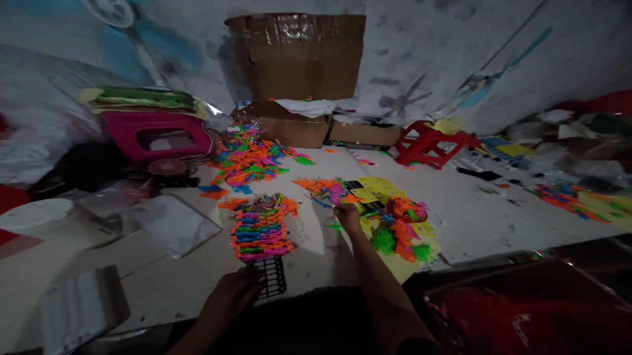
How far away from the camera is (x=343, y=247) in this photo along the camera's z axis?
46.9 cm

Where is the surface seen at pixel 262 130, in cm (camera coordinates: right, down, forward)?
(-22.8, -30.7, 76.2)

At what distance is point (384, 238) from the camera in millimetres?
492

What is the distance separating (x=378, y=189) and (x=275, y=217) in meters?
0.529

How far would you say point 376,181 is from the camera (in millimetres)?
791

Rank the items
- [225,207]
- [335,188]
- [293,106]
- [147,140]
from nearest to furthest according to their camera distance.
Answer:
1. [225,207]
2. [335,188]
3. [293,106]
4. [147,140]

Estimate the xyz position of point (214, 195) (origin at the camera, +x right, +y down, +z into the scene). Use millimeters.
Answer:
(-338, 86, 557)

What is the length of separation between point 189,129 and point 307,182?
54.3 centimetres

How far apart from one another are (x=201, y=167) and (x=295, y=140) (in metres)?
0.508

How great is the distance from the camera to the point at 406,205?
0.564 m

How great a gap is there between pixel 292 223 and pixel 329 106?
0.701 meters

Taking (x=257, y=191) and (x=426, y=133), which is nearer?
(x=257, y=191)

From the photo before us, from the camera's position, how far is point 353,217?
1.451 feet

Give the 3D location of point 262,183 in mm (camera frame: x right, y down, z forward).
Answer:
(-194, 32, 655)

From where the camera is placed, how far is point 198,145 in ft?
2.153

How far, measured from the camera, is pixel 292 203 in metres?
0.559

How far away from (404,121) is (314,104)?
0.664 meters

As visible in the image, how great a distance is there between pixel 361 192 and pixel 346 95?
25.72 inches

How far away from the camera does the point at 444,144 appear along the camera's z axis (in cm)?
140.1

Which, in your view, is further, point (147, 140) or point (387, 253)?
point (147, 140)

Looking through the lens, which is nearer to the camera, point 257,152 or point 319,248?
point 319,248

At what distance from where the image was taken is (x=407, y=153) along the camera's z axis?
3.304ft

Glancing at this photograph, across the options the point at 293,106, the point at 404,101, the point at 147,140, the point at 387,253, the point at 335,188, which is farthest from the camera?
the point at 404,101
